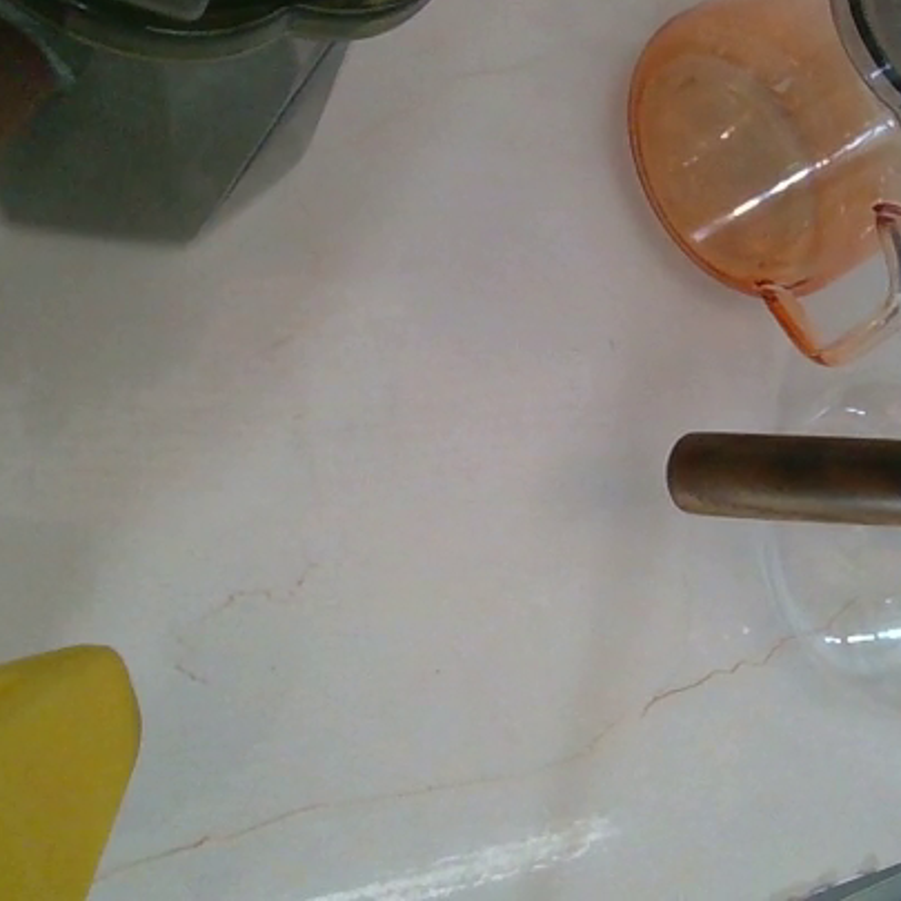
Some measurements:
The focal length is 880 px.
Q1. Looking down from my wrist, is the dark handle at x=737, y=477 off to my left? (yes/no)
A1. No

Q2. Forward gap along the approach axis between gripper tips and the dark handle at x=737, y=477? A rough figure will do.
A2. Approx. 11 cm

